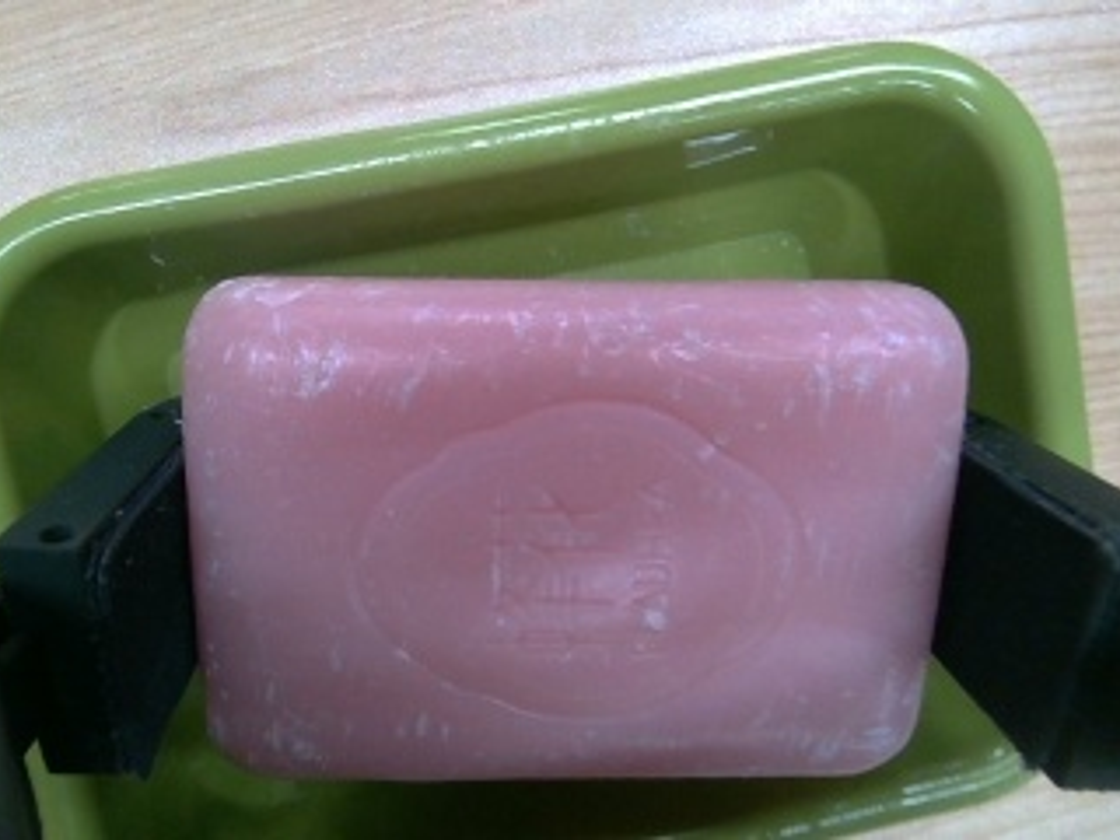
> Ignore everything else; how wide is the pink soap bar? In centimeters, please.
5 centimeters.
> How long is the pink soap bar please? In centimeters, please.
7 centimeters.
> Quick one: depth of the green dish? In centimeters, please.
10 centimeters.
